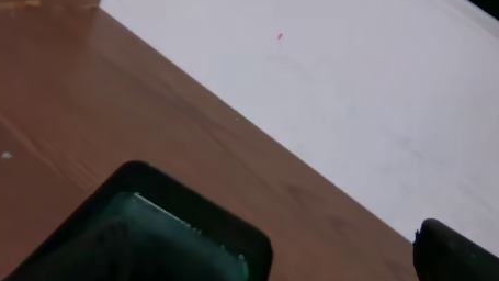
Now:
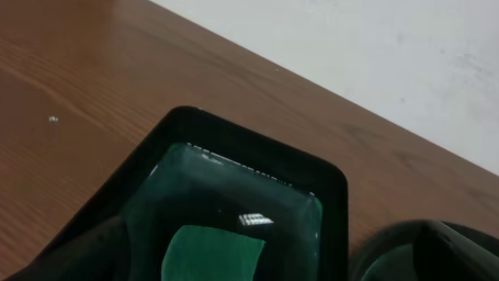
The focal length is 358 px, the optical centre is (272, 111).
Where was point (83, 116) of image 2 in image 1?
[38, 155]
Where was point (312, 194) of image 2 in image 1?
[241, 257]
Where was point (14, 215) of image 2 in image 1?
out of view
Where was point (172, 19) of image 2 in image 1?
[146, 52]
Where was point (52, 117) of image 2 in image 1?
[5, 154]
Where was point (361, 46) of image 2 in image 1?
[317, 112]
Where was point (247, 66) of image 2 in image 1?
[208, 112]
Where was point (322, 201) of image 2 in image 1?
[250, 267]
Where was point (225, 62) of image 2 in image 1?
[188, 105]
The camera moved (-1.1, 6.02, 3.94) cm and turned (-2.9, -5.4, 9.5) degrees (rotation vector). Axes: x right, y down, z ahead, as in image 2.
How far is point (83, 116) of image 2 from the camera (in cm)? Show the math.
Match in image 1: (38, 155)
Lens distortion: small
Without the rotation = (38, 155) rotated by (2.9, 5.4, -9.5) degrees = (93, 168)
Shift in y = 168 - 116 = 52 px
Pixels from centre = 168 - 111 = 57 px
Depth = (focal length * move down - pixels from centre * move ahead) / shift = (358 * 6.02 - 57 * 3.94) / 52 = (2155.16 - 224.58) / 52 = 1930.58 / 52 = 37.1 cm
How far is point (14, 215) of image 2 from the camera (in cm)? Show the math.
Match in image 1: out of view, so can't triangulate
Depth by eye ~ 25.8 cm
